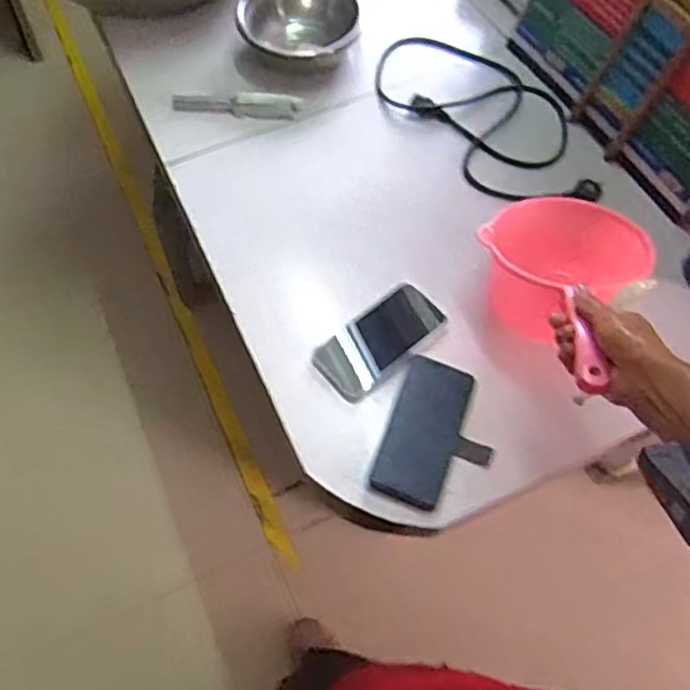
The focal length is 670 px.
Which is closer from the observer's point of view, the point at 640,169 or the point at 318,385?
the point at 318,385

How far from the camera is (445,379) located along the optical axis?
0.81 metres

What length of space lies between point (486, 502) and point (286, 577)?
2.487 feet

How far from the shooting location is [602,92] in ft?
3.18

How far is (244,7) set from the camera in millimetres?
988

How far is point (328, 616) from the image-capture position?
1384mm

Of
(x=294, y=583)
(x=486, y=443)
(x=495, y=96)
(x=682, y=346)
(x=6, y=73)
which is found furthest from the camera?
(x=6, y=73)

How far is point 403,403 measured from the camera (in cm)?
79.6

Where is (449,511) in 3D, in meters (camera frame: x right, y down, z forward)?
(0.109, 0.176, 0.759)

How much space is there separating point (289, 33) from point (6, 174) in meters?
1.44

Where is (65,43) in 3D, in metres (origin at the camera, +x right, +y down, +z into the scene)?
(-0.895, -0.964, 1.999)

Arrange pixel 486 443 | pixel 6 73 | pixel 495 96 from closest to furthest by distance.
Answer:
pixel 486 443 < pixel 495 96 < pixel 6 73

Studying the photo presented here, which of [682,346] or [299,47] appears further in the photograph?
[299,47]

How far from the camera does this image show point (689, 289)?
35.56 inches

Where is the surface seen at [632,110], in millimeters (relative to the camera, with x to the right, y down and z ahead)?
(390, -323, 941)

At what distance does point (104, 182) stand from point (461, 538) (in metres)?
1.54

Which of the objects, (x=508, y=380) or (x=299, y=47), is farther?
(x=299, y=47)

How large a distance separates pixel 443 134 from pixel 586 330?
1.418ft

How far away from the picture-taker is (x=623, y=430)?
0.76 metres

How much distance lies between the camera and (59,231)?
2.02 metres

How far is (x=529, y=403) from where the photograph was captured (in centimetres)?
83.0

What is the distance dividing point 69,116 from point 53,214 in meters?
0.34

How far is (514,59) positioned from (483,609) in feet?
3.16
